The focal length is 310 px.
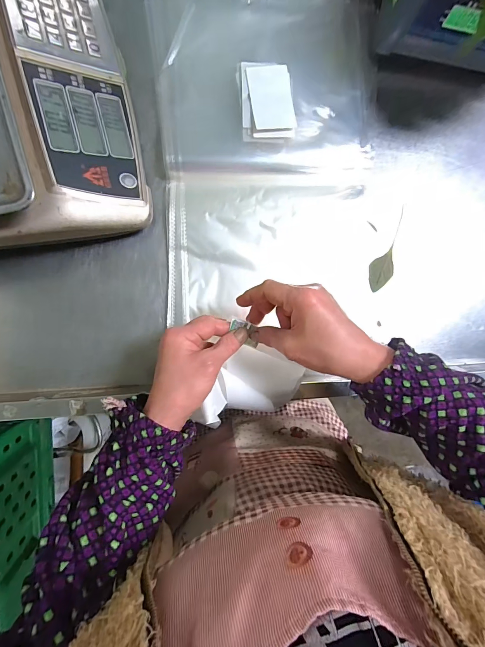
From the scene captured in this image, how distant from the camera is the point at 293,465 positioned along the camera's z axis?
0.38 metres

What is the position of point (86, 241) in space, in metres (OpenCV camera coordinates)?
(-0.199, -0.104, 0.394)

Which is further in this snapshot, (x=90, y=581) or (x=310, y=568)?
(x=90, y=581)

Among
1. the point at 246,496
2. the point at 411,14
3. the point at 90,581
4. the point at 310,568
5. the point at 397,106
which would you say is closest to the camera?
the point at 310,568

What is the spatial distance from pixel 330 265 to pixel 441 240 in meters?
0.18

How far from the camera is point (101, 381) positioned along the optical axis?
39.7 centimetres

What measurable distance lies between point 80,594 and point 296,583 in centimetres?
17.7

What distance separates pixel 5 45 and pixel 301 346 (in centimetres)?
41.5

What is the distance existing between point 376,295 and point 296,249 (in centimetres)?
13.7

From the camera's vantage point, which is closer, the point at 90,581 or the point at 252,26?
the point at 90,581

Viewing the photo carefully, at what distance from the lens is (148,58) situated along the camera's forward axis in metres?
0.40

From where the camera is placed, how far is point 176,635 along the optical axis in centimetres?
18.0

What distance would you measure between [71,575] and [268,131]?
0.50 meters

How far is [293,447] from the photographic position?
0.44 m

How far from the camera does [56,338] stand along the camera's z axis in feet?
1.29

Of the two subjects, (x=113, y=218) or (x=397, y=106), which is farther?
(x=397, y=106)

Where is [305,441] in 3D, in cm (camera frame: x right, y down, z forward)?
(9.9, 18.3, 48.0)

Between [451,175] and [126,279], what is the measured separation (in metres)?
0.50

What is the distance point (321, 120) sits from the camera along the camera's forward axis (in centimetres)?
41.9

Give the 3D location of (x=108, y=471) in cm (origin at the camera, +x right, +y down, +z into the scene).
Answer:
(-11.3, 12.4, 26.0)

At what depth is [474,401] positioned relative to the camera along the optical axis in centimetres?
25.5

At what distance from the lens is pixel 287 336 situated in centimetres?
28.3

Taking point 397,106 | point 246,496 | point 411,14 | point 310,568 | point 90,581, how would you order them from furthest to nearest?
point 397,106 > point 411,14 > point 246,496 > point 90,581 > point 310,568
